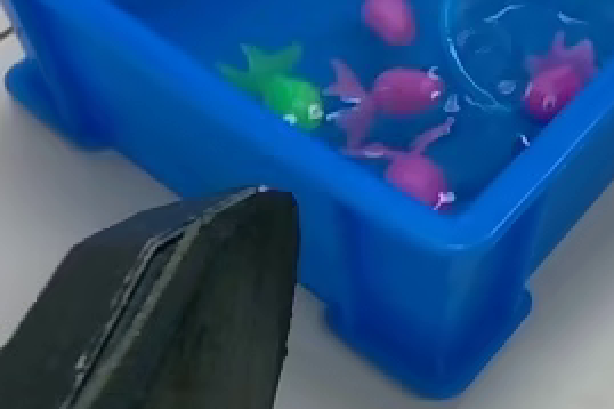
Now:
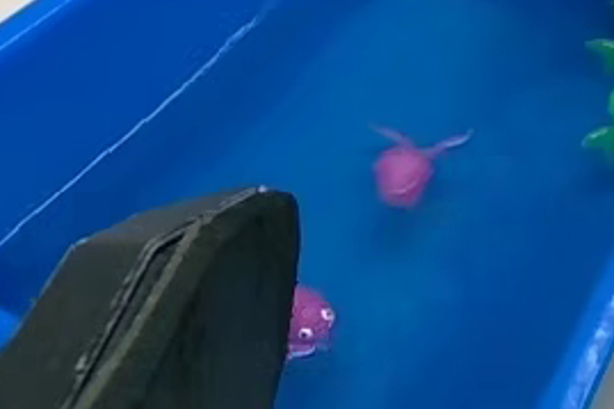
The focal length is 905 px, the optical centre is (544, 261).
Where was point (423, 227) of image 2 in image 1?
[471, 43]
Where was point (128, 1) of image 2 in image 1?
out of view
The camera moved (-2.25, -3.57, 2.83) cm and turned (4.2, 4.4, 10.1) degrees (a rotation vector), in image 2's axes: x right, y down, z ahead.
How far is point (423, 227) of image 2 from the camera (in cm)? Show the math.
In image 1: (471, 43)
Lens distortion: small
Corrected for the turn = (471, 43) rotated by (-4.2, -4.4, -10.1) degrees = (371, 132)
Shift in y = 132 - 227 = -95 px
Pixels from centre = 132 - 261 = -129 px
Depth = (focal length × move down - pixels from centre × move ahead) / shift = (905 × (-3.57) - (-129) × 2.83) / (-95) = (-3230.85 - (-365.07)) / (-95) = -2865.78 / (-95) = 30.2 cm
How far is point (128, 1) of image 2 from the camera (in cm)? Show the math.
In image 1: out of view, so can't triangulate
Depth by eye ≈ 27.7 cm
